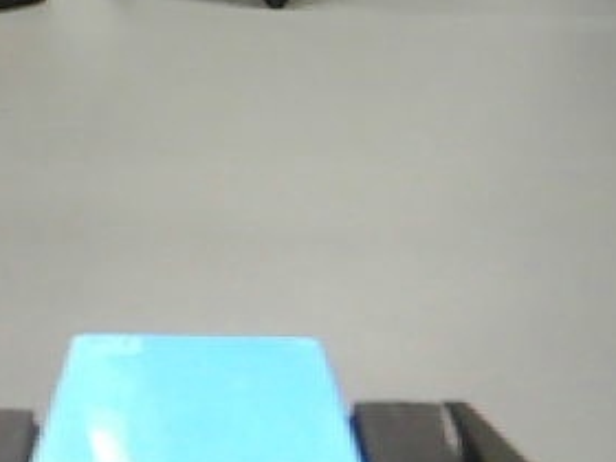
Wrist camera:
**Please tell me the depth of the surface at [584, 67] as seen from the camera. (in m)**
2.238 m.

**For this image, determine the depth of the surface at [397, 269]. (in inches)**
69.4 in.

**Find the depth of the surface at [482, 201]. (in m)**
1.908 m.

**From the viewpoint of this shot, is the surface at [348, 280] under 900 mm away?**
Nope.

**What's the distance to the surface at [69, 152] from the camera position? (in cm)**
195.2 cm.

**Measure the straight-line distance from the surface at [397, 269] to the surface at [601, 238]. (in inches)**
13.7 in.

